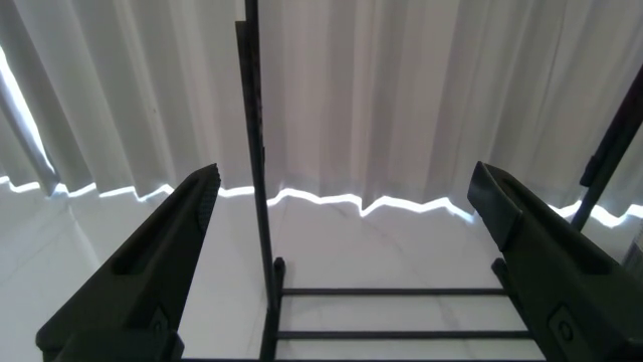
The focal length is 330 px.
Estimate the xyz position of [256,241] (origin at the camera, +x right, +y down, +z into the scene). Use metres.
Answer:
(-0.219, 0.205, 1.158)

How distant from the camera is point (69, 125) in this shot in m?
1.20

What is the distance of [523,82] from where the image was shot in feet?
3.55

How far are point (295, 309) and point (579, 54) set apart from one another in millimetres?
1205

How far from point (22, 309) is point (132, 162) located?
0.57 metres

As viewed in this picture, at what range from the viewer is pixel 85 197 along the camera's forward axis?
4.404 feet

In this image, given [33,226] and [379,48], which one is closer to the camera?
[379,48]

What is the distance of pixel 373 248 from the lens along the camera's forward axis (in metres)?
1.15

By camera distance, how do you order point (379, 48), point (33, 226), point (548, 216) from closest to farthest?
point (548, 216), point (379, 48), point (33, 226)

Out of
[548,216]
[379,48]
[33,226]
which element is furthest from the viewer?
[33,226]

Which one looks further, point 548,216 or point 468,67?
point 468,67

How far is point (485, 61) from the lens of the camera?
1.06 metres

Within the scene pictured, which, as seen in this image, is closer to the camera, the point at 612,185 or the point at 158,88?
the point at 158,88

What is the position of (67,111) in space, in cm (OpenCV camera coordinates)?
(-91.2, -26.6, 117.4)

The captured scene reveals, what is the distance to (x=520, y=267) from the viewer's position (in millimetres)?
170

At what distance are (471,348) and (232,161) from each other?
1005 mm

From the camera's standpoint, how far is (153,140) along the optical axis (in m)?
1.25

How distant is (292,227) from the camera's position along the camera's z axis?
1.23m

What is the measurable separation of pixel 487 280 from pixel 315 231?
0.59 metres

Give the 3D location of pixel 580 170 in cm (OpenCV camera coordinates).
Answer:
(100.3, -5.3, 123.9)

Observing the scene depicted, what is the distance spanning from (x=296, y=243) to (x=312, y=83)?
0.56 metres

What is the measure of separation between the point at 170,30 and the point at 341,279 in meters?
0.97

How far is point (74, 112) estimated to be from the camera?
1.18 meters
